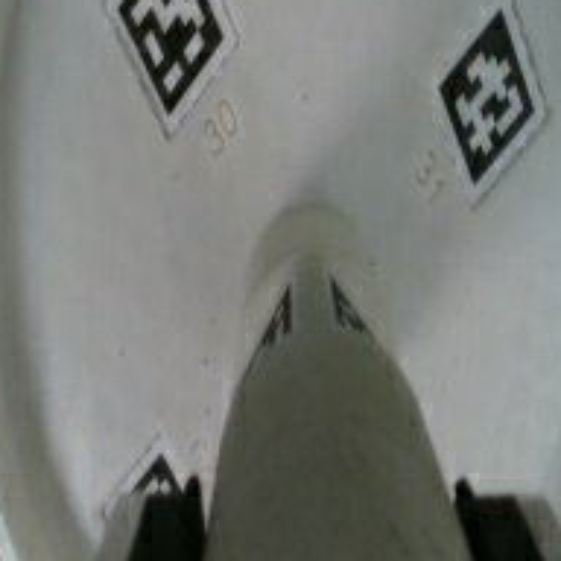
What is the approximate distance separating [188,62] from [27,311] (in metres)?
0.06

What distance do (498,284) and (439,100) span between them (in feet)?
0.12

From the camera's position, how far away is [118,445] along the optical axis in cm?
14.6

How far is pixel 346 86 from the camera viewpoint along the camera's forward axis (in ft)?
0.42

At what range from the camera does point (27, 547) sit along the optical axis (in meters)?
0.14

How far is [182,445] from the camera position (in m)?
0.15

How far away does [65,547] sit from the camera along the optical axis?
14.6 cm

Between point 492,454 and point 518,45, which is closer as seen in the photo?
point 518,45

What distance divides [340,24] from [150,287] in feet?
0.23

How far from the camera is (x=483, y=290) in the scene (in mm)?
140

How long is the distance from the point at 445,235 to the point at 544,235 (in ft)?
0.10

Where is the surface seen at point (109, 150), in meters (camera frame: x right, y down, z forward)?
(-0.047, -0.020, 0.130)

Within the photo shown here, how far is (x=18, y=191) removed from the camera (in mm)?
130

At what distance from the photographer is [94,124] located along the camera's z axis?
0.422ft

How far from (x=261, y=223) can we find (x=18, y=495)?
84mm

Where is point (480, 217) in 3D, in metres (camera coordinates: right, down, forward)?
(0.060, -0.011, 0.136)

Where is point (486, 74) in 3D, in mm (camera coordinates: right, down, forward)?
(58, -33, 129)

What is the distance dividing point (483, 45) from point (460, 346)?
51 mm

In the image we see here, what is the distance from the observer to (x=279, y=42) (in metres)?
0.13

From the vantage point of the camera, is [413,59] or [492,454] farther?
[492,454]
